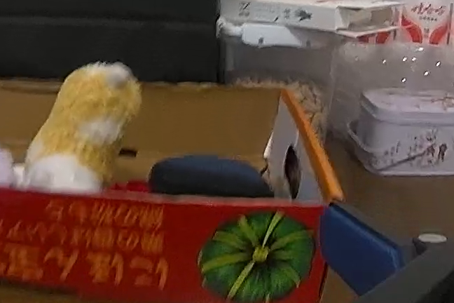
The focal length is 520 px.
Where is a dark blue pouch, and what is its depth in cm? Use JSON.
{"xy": [211, 174], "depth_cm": 28.6}
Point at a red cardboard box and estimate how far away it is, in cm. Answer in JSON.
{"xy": [74, 249], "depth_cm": 25.8}
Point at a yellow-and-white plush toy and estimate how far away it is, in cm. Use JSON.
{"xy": [84, 129], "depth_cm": 31.7}
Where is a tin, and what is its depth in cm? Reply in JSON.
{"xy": [414, 137], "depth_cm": 41.6}
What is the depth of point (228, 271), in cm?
25.0
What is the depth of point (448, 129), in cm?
41.3
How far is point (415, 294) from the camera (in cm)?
6.8
